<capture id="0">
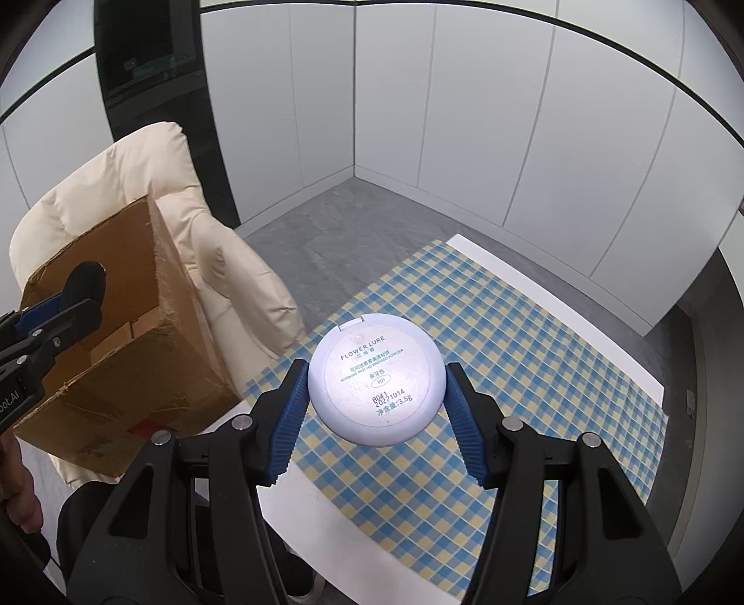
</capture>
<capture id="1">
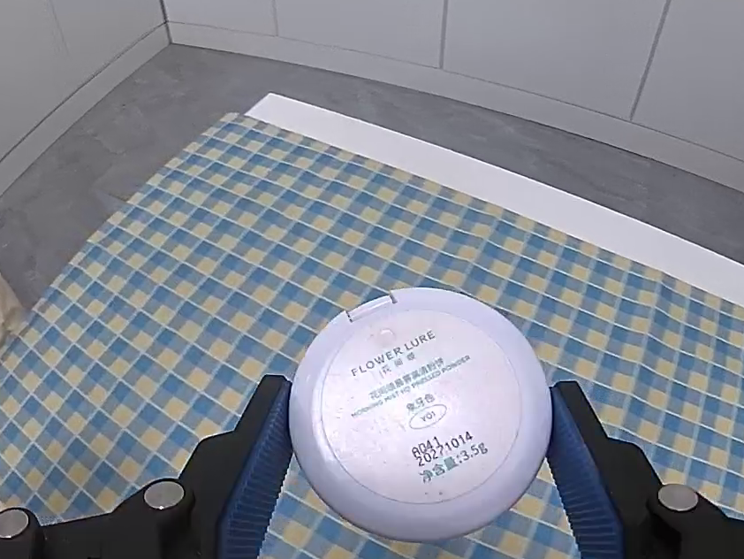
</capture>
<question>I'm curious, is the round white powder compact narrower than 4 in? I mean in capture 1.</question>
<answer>yes</answer>
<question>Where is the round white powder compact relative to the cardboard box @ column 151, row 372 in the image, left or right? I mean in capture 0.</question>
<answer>right</answer>
